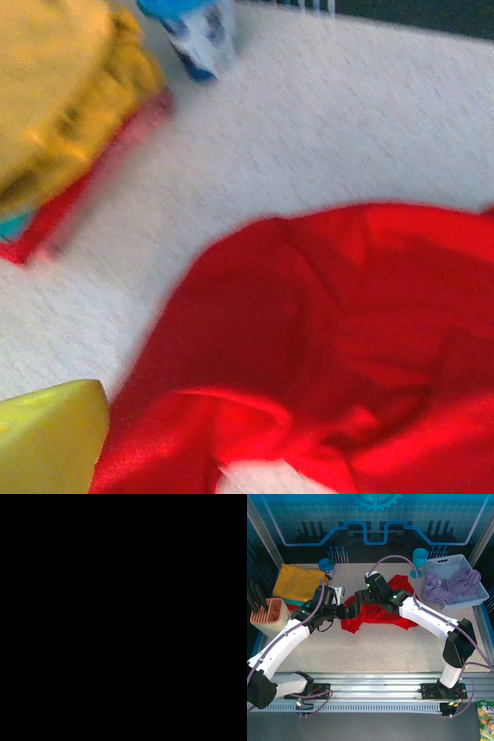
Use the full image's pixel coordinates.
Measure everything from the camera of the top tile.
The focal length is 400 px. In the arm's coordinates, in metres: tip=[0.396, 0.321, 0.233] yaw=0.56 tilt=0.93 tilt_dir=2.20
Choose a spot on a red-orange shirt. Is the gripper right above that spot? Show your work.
Red-orange shirt: pixel (81, 189)
Spot straight below the gripper: (331, 434)
Gap right in the image ~ -0.221 m
Gap up in the image ~ 0.207 m
Image right, in the arm's axes = (cos(yaw), sin(yaw)) = (cos(0.56), sin(0.56)) = (0.847, 0.531)
Image up, in the arm's axes = (-sin(yaw), cos(yaw)) = (-0.531, 0.847)
Move = gap right * image right + gap up * image up = -0.221 * (0.847, 0.531) + 0.207 * (-0.531, 0.847) = (-0.297, 0.058) m
Target = tip + move = (0.396, 0.321) + (-0.297, 0.058) = (0.099, 0.379) m
Length of the move = sqrt((-0.297)**2 + 0.058**2) = 0.303 m
Lined up (within 0.02 m)? 0.303 >= 0.02, so no
